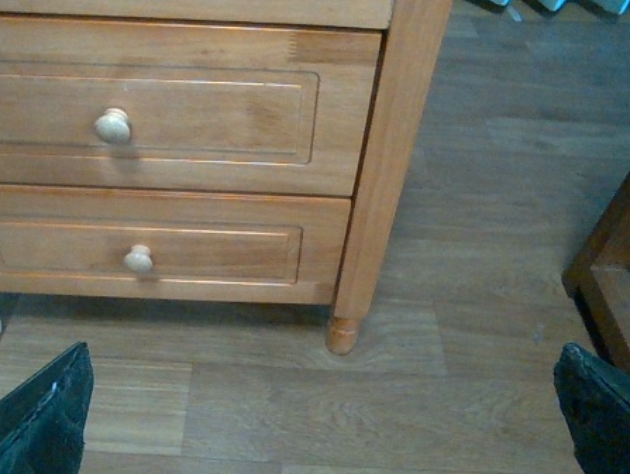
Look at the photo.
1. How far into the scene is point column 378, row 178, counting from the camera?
45.6 centimeters
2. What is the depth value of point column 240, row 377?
63.2 centimeters
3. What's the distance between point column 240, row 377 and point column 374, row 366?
15.5 centimeters
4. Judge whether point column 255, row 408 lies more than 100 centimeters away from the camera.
No
